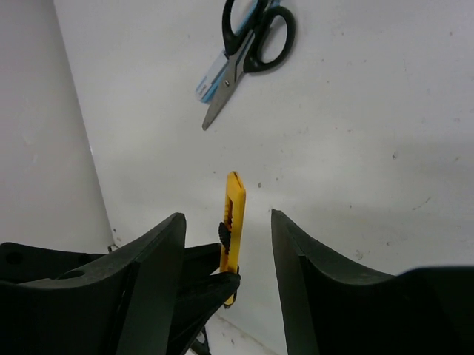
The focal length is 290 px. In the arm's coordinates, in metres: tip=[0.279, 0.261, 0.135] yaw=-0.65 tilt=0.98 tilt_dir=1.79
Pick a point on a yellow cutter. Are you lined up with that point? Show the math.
Yellow cutter: at (234, 208)
Going straight down, the gripper lands at: (230, 216)
Error right in the image ≈ 0.006 m
Error up in the image ≈ 0.007 m
Image right, in the arm's axes = (cos(yaw), sin(yaw)) = (cos(-0.65), sin(-0.65)) = (0.796, -0.605)
Image up, in the arm's axes = (-sin(yaw), cos(yaw)) = (0.605, 0.796)
Move = error right · image right + error up · image up = 0.006 · (0.796, -0.605) + 0.007 · (0.605, 0.796) = (0.009, 0.002) m
Target = tip + move = (0.279, 0.261) + (0.009, 0.002) = (0.288, 0.263) m
Distance to move = √(0.009² + 0.002²) = 0.009 m
Lined up (within 0.02 m)? 0.009 < 0.02, so yes
